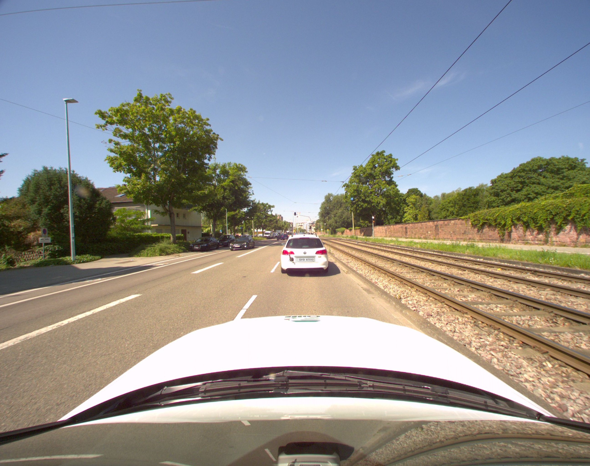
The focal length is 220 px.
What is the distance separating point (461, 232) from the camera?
65.1 feet

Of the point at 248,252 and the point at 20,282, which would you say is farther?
the point at 248,252

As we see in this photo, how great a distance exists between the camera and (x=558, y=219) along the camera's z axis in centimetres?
1236

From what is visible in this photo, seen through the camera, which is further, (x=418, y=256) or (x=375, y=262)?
(x=418, y=256)

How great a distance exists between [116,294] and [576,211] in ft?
66.2

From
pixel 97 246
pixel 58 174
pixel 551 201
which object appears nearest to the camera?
pixel 551 201

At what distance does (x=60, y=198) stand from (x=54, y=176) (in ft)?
5.58

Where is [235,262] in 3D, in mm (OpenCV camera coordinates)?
(-3269, 1574, 11434)

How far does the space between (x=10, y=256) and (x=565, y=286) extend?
2692 cm

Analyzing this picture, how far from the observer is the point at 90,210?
1628 cm

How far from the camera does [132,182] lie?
18.9m

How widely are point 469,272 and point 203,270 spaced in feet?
32.6

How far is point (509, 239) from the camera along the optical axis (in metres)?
15.2

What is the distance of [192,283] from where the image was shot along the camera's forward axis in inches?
263

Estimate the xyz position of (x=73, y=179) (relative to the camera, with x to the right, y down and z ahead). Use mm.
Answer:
(-17031, -3911, 16664)

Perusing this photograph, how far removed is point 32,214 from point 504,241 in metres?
32.6

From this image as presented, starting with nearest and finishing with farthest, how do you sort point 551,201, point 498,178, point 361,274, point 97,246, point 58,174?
point 361,274
point 551,201
point 58,174
point 97,246
point 498,178

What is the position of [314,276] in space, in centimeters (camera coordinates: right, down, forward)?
(53, 151, 761)

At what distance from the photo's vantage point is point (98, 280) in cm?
857

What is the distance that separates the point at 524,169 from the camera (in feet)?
170

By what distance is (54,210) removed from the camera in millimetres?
15045

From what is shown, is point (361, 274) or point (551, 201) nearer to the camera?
point (361, 274)

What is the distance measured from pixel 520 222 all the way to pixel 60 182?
31.0 m
